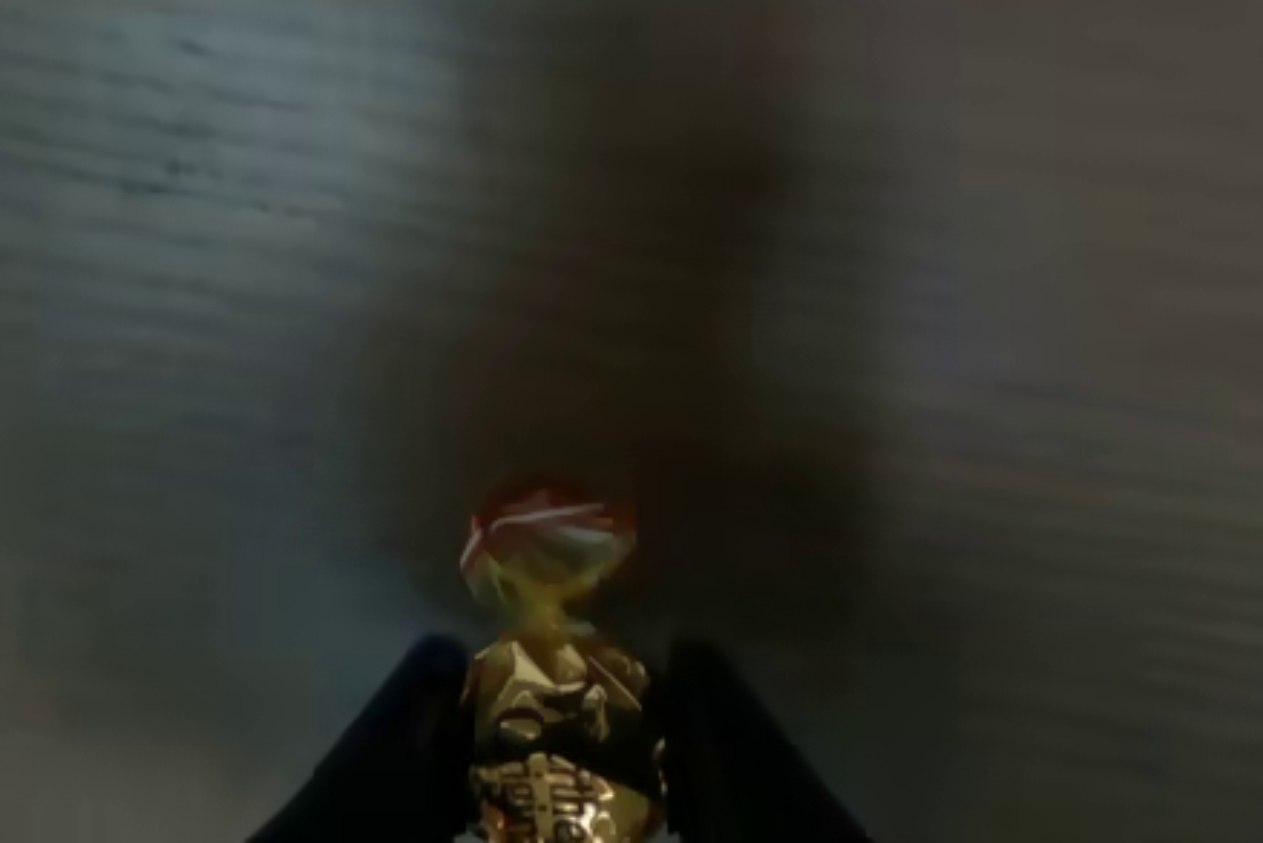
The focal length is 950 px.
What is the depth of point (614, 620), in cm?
11.1
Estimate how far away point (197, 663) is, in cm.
11.2
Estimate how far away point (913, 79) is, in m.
0.10
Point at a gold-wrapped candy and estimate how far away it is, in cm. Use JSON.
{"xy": [568, 740], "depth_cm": 8.5}
